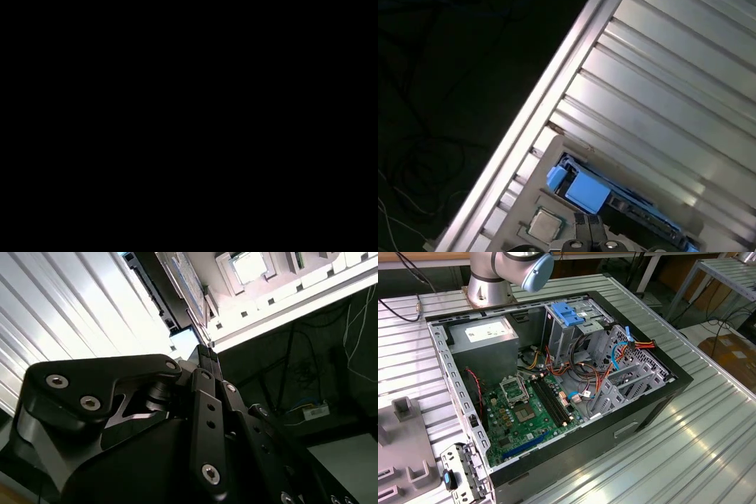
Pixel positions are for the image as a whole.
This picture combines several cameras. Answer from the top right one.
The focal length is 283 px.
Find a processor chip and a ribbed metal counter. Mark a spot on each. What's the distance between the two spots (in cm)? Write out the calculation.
Processor chip: pixel (544, 226), depth ≈ 33.3 cm
Ribbed metal counter: pixel (682, 72), depth ≈ 36.3 cm
Difference in the image plane ≈ 25.8 cm
Depth difference = 36.3 − 33.3 = 3.0 cm
Distance = √(difference in the image plane² + depth difference²) = √(25.8² + 3.0²) = 26.0 cm
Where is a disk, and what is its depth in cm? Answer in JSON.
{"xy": [583, 190], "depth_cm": 19.9}
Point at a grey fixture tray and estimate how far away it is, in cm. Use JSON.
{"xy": [519, 200], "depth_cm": 34.6}
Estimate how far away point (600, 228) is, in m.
0.137
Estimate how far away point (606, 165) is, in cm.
35.4
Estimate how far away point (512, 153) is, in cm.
35.8
